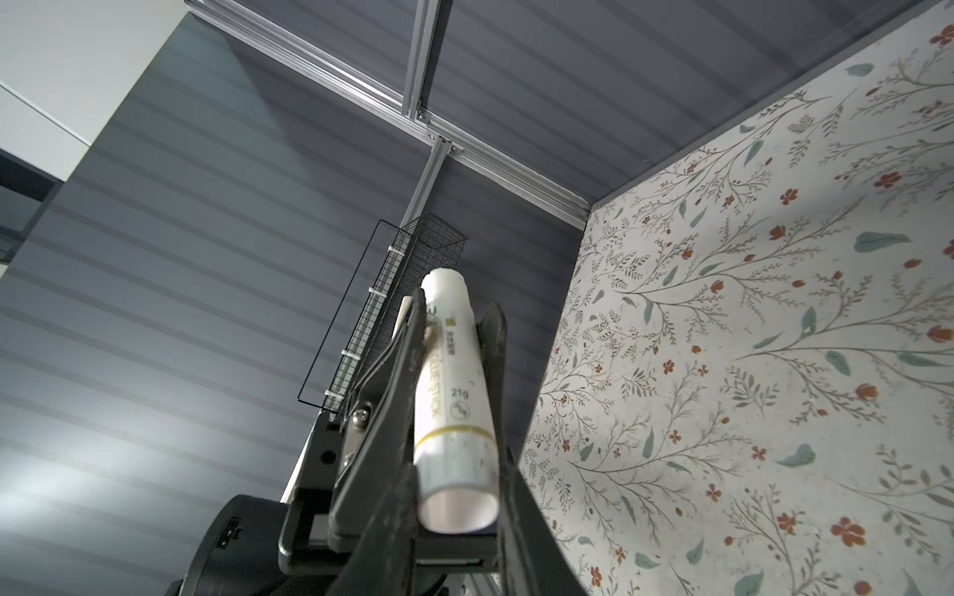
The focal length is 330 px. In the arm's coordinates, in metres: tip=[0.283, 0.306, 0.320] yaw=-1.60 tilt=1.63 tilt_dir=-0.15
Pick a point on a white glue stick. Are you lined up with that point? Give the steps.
White glue stick: pixel (448, 386)
Where the gripper would land if lowered straight down: below the image
Gap right in the image ≈ 0.016 m
Gap up in the image ≈ 0.015 m
Image right, in the arm's axes = (cos(yaw), sin(yaw)) = (cos(-1.60), sin(-1.60)) = (-0.029, -1.000)
Image up, in the arm's axes = (-sin(yaw), cos(yaw)) = (1.000, -0.029)
Move = gap right · image right + gap up · image up = 0.016 · (-0.029, -1.000) + 0.015 · (1.000, -0.029) = (0.015, -0.016) m
Target = tip + move = (0.283, 0.306) + (0.015, -0.016) = (0.298, 0.290) m
Distance to move = √(0.015² + (-0.016)²) = 0.022 m
Lined up (within 0.02 m)? 0.022 ≥ 0.02, so no
